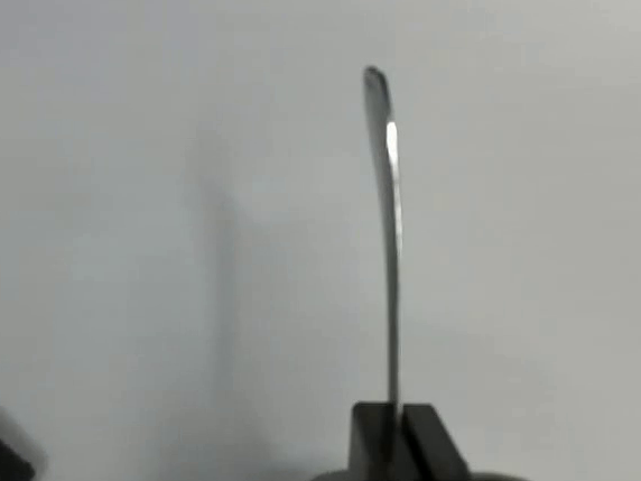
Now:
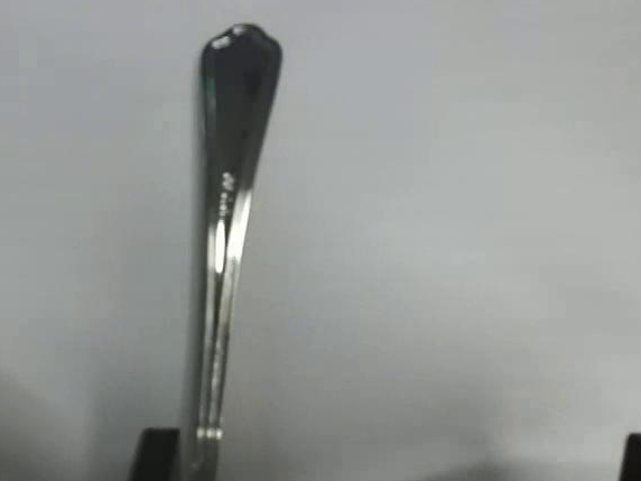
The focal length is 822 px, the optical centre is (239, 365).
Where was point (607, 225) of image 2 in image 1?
out of view
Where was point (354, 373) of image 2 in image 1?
out of view
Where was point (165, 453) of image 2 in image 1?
on the gripper
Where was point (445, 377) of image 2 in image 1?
out of view
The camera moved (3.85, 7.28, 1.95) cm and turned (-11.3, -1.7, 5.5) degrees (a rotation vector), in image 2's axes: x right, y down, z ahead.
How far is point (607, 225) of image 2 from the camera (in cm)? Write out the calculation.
Same point in image 1: out of view, so can't triangulate
Estimated depth: about 20.1 cm
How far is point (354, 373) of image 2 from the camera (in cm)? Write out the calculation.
Same point in image 1: out of view, so can't triangulate
Estimated depth: about 20.5 cm
